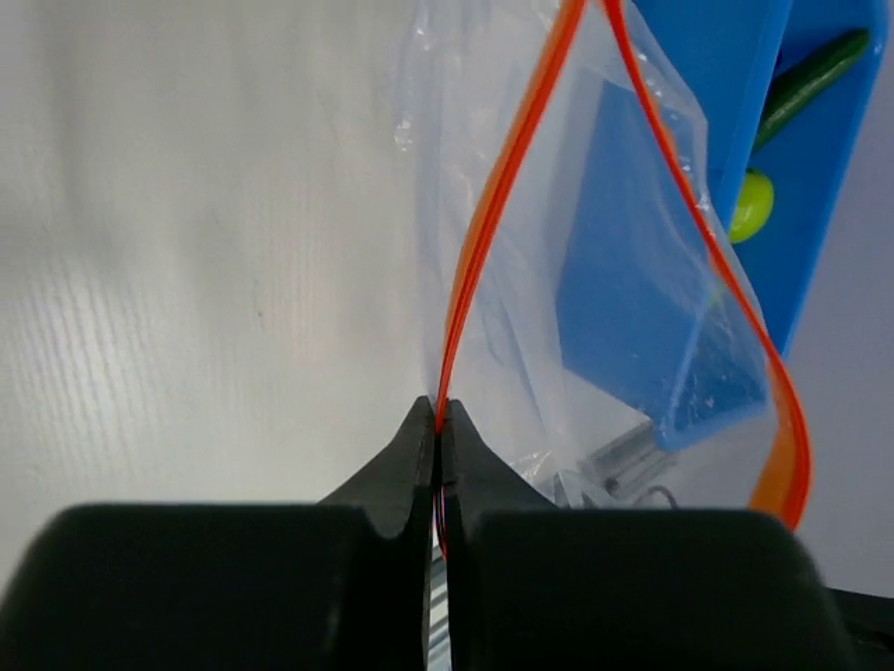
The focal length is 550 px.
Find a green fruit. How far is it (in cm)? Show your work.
Position in the image: (756, 196)
Edges: (744, 241), (763, 175)
Span in pixels = sqrt((763 - 744)^2 + (241 - 175)^2) = 69 px
Real span ≈ 6.5 cm
Depth = focal length * real span / span in pixels = 550 * 6.5 / 69 = 51.8 cm
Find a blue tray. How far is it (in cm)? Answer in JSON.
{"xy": [728, 45], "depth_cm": 34.0}
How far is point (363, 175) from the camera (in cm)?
29.4
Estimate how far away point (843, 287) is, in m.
0.630
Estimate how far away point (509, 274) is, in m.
0.405
